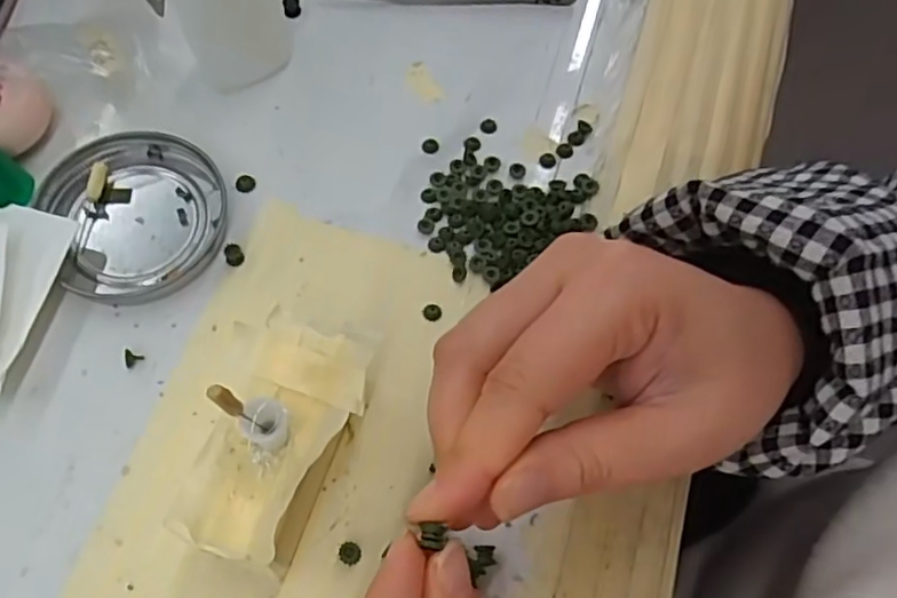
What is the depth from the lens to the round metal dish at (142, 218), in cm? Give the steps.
Edges: (32, 203), (228, 203)
True size across the line of sight ≈ 8.2 cm
Apparent size = 228 - 32 = 196 px
Focal length ≈ 700 px
Distance = focal length × true size / apparent size = 700 × 8.2 / 196 = 29.3 cm
